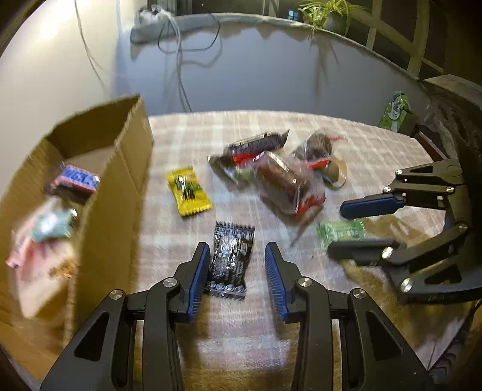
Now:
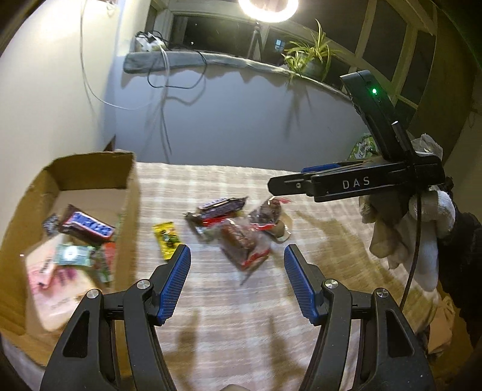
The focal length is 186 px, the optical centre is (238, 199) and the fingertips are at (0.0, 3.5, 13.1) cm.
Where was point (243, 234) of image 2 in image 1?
[291, 170]
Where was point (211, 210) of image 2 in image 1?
[244, 146]
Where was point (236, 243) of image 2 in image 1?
[283, 184]
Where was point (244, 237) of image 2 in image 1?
[293, 173]
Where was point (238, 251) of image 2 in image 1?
[285, 196]
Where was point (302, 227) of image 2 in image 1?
[357, 173]
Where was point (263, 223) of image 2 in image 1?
[313, 160]
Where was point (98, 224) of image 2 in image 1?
[91, 176]
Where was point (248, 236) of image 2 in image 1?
[298, 173]
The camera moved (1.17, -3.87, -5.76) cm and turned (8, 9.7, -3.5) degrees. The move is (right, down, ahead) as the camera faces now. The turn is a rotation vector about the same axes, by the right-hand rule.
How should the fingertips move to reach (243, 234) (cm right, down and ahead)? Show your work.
Same point in image 1: (291, 170)
Lens distortion: small
Without the rotation = (291, 170) rotated by (-8, -9.7, 3.5) degrees = (259, 199)
Shift in y = 199 − 234 = -35 px
Pixels from centre = 199 − 199 = 0 px
Depth = (focal length × move down − pixels from centre × move ahead) / shift = (186 × (-3.87) − 0 × (-5.76)) / (-35) = (-719.82 − 0) / (-35) = -719.82 / (-35) = 20.6 cm
Right of the camera = (x − centre x) × depth / focal length = (243 − 238) × 20.6 / 186 = 0.6 cm
Down from the camera = (y − centre y) × depth / focal length = (234 − 199) × 20.6 / 186 = 3.9 cm
Offset = (right, down, depth) − fingertips = (0.6, 3.9, 20.6) − (0.0, 3.5, 13.1) = (0.6, 0.4, 7.5) cm
Between the fingers? no
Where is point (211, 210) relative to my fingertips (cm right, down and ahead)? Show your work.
Same point in image 1: (244, 146)
Lens distortion: small
Without the rotation = (244, 146) rotated by (-8, -9.7, 3.5) degrees = (215, 172)
Shift in y = 172 − 210 = -38 px
Pixels from centre = 172 − 199 = -27 px
Depth = (focal length × move down − pixels from centre × move ahead) / shift = (186 × (-3.87) − (-27) × (-5.76)) / (-38) = (-719.82 − 155.52) / (-38) = -875.34 / (-38) = 23.0 cm
Right of the camera = (x − centre x) × depth / focal length = (211 − 238) × 23.0 / 186 = -3.3 cm
Down from the camera = (y − centre y) × depth / focal length = (210 − 199) × 23.0 / 186 = 1.4 cm
Offset = (right, down, depth) − fingertips = (-3.3, 1.4, 23.0) − (0.0, 3.5, 13.1) = (-3.3, -2.1, 9.9) cm
Between the fingers? no
